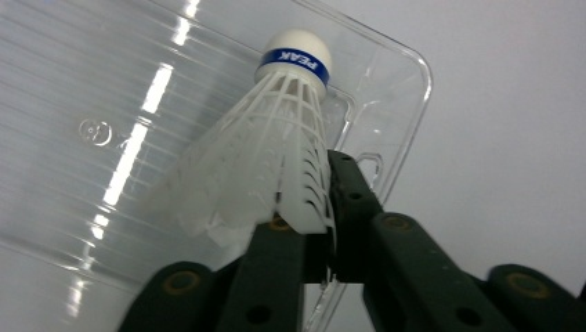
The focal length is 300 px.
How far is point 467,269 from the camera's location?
194 millimetres

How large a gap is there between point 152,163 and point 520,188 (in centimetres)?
22.7

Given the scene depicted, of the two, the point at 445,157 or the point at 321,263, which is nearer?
the point at 321,263

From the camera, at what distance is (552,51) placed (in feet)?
0.614

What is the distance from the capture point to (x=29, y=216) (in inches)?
6.40

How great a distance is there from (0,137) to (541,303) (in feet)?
0.747

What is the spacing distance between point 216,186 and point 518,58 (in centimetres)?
20.3

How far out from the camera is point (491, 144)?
0.188 metres

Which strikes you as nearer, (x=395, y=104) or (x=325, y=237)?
(x=325, y=237)

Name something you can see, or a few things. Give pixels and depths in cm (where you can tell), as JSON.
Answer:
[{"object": "shuttlecock", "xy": [267, 147], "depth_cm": 9.1}, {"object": "blue band", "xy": [295, 62]}]

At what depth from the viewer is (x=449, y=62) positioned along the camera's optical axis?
0.181 m

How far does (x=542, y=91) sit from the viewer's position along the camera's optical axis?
18.9 centimetres

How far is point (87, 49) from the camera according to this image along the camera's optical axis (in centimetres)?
15.8

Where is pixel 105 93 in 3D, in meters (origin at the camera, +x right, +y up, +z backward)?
(-0.101, 0.039, -0.161)

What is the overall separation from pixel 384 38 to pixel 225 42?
0.092 m

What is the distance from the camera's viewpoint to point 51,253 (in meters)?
0.166

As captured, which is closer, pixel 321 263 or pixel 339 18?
pixel 321 263

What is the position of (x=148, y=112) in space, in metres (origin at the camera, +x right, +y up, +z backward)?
(-0.080, 0.029, -0.165)
